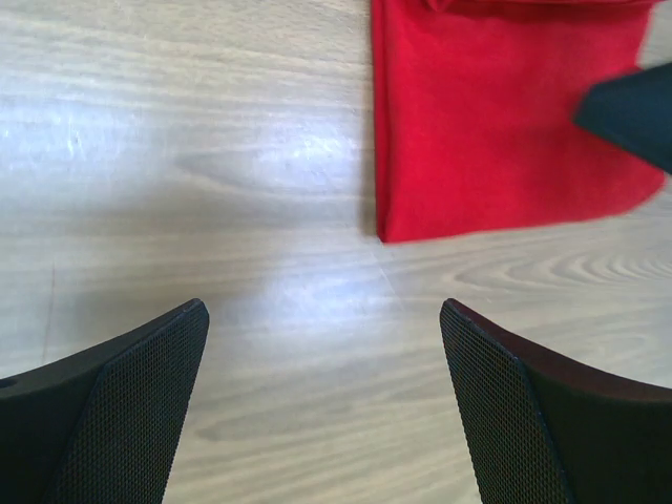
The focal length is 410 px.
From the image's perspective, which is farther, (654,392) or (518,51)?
(518,51)

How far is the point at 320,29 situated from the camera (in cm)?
20.5

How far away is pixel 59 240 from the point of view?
0.564 ft

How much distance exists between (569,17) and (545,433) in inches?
10.72

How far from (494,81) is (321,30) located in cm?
10.1

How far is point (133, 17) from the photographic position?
0.561 feet

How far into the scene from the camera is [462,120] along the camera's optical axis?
0.731 ft

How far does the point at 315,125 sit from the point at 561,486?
0.184 meters

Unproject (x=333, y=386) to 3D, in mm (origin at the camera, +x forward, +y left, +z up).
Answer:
(239, 3, -76)

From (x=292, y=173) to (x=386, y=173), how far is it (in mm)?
50

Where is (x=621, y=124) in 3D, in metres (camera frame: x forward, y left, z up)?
(0.158, -0.110, 0.052)

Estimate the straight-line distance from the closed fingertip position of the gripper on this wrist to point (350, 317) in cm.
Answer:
9.0

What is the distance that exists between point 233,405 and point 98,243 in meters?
0.105

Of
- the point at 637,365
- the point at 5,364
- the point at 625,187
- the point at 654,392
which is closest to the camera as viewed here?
the point at 654,392

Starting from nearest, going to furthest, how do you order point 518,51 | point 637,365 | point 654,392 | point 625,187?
point 654,392, point 518,51, point 625,187, point 637,365

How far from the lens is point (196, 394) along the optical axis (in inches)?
8.11

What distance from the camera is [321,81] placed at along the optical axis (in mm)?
209

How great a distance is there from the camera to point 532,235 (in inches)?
11.39

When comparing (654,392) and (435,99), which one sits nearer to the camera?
(654,392)

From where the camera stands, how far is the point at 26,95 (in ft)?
0.525

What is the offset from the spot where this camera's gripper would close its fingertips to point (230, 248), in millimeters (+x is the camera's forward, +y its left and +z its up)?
(53, 47, 23)

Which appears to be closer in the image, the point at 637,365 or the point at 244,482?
the point at 244,482

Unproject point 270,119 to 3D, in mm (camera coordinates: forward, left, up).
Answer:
(201, 34, 68)

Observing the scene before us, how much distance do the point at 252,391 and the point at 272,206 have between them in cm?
9.8

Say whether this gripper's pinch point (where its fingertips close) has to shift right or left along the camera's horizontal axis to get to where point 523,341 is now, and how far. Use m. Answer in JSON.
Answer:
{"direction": "right", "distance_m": 0.052}

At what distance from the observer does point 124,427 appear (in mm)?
93

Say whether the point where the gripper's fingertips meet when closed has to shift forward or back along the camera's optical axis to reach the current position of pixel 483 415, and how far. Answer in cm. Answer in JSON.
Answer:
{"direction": "back", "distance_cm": 4.3}
